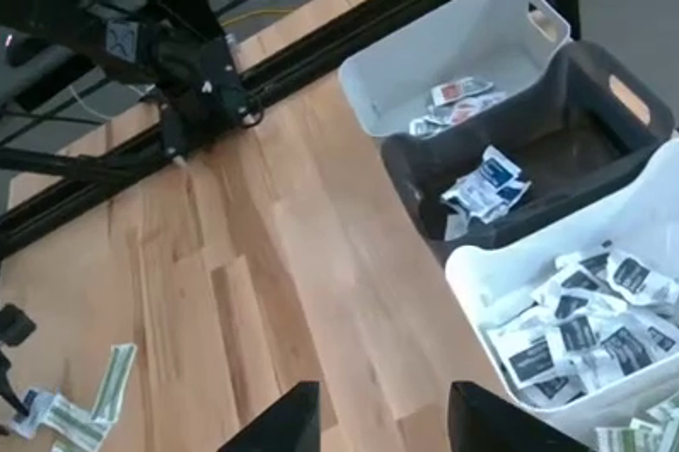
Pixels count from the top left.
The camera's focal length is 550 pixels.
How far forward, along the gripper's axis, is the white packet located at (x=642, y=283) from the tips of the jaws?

27.9 cm

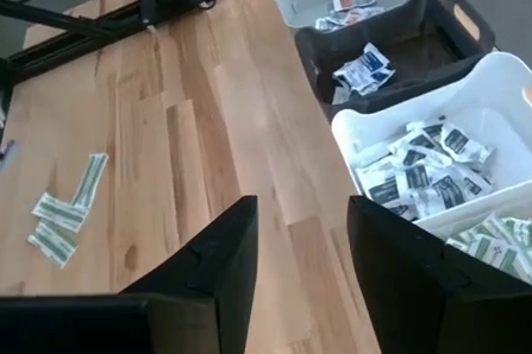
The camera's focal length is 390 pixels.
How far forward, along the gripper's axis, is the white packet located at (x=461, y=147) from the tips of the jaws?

28.1 cm

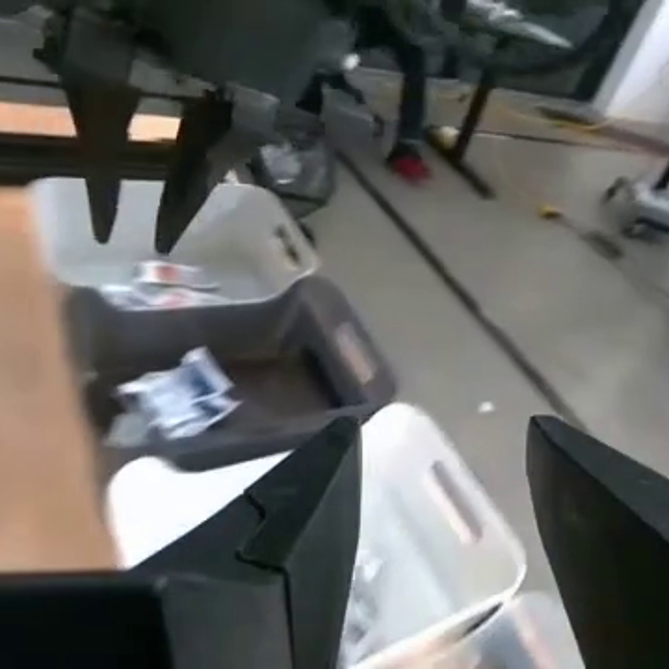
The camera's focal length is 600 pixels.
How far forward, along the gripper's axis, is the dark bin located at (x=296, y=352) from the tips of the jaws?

37.8 cm

